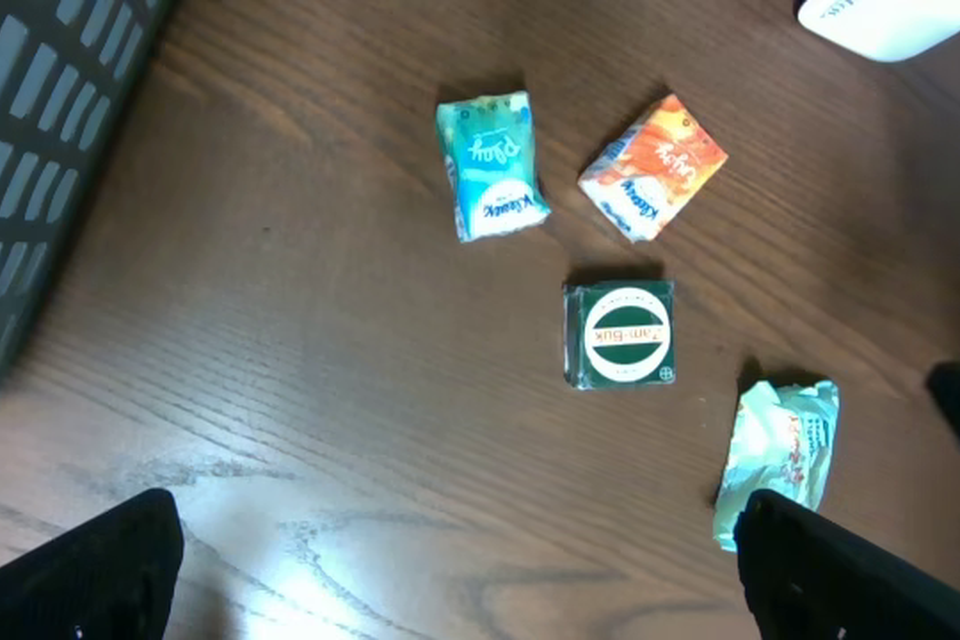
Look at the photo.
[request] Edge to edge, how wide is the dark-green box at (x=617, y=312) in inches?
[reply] 2.6
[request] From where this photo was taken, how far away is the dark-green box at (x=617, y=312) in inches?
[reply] 13.4
